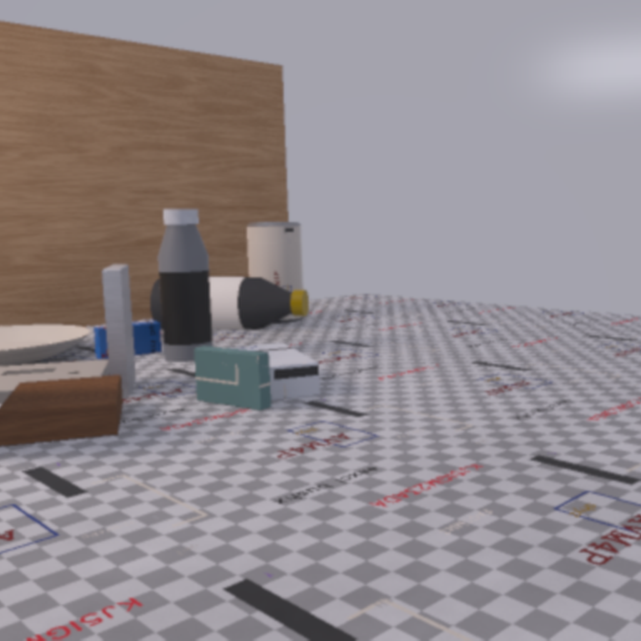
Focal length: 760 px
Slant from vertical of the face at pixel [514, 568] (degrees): 90
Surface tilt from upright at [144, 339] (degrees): 0
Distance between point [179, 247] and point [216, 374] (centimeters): 19.4
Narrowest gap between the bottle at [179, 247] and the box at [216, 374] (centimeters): 15.1
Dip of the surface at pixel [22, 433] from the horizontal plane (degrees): 90
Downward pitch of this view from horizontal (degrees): 8
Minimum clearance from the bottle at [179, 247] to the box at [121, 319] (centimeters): 7.4
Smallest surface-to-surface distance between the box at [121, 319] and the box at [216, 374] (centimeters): 5.4
